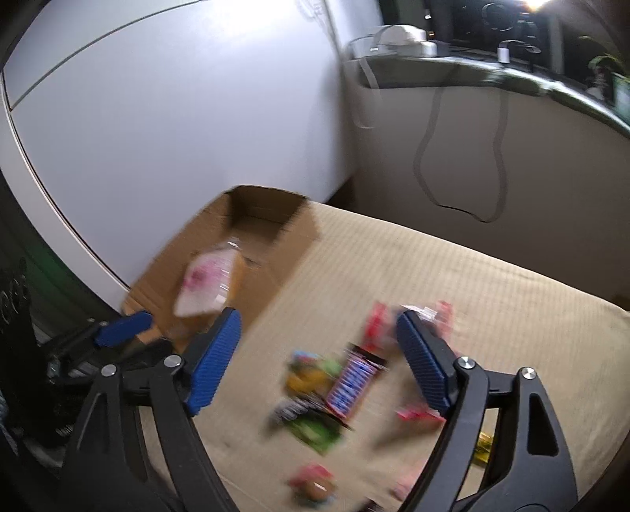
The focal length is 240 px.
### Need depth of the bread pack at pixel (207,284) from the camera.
about 26.1 cm

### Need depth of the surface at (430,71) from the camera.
about 34.8 cm

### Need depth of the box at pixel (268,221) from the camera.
about 37.5 cm

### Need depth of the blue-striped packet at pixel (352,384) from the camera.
about 17.9 cm

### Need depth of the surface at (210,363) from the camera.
about 7.5 cm

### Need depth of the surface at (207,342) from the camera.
about 8.1 cm

